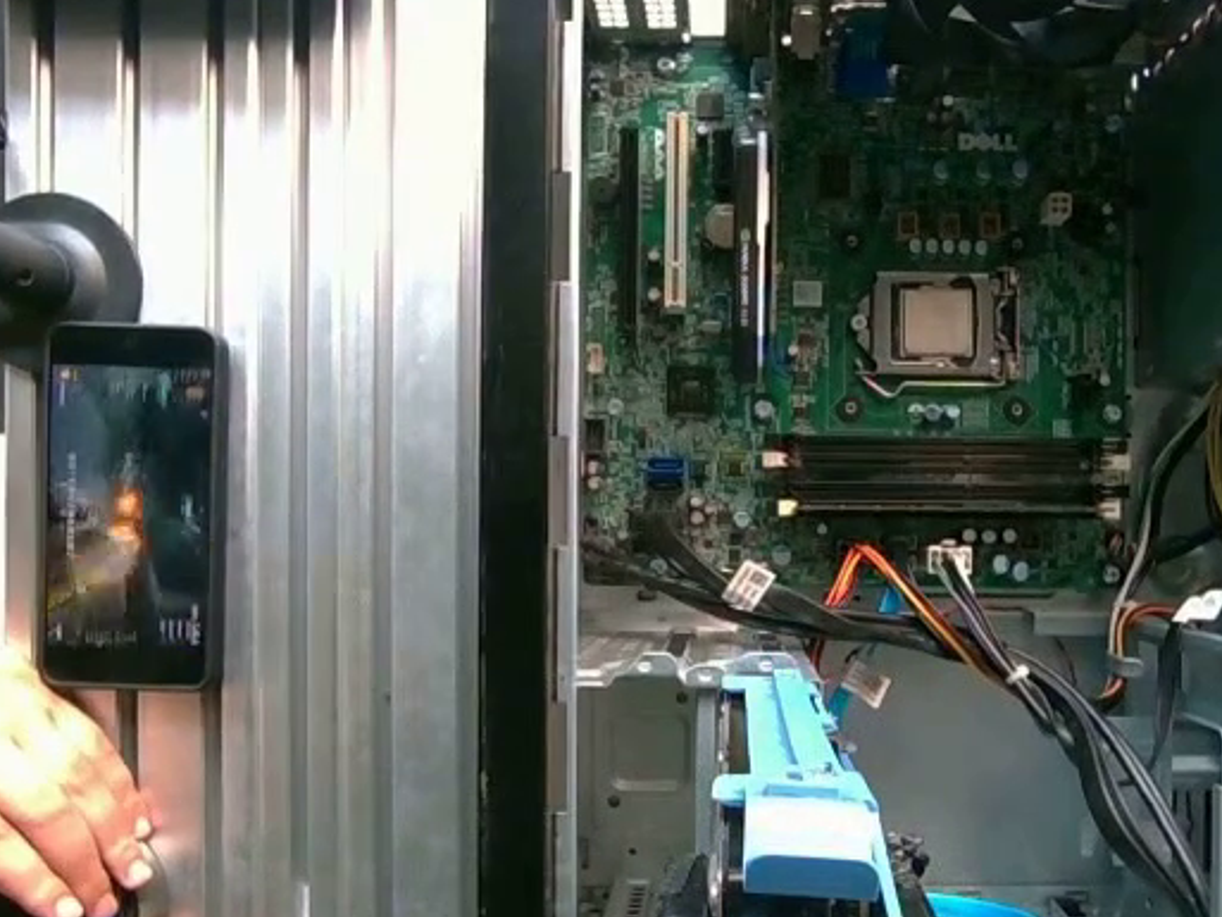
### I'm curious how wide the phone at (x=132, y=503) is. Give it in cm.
Just about 8.2 centimeters.

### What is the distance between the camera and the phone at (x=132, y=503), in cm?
Around 42.2 centimeters.

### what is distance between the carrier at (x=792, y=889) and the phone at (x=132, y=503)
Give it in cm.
Straight line: 41.6 centimeters.

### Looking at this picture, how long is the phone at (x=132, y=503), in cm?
Best guess, 16.4 centimeters.

